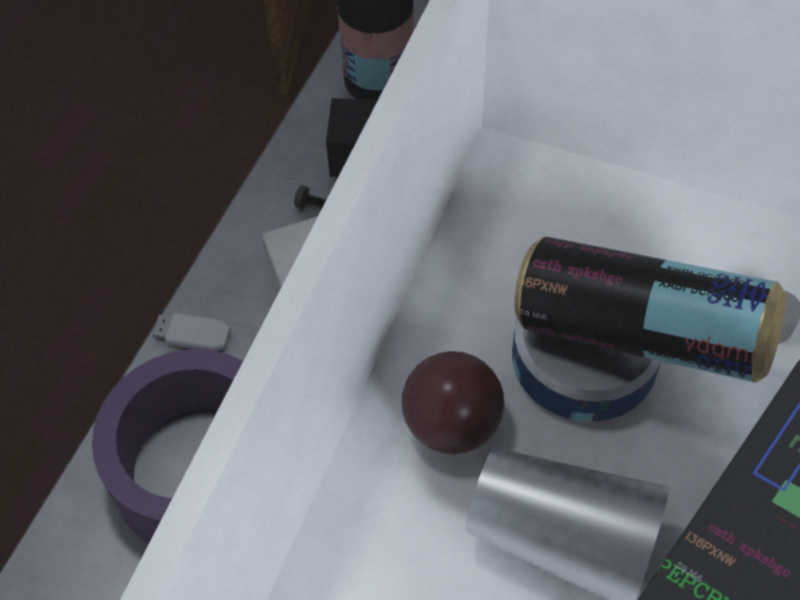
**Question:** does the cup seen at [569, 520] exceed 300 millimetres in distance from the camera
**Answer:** yes

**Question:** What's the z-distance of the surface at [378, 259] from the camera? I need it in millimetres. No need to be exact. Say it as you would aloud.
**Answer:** six hundred sixty-three millimetres

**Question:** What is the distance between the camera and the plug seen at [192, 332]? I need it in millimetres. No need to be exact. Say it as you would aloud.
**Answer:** seven hundred forty millimetres

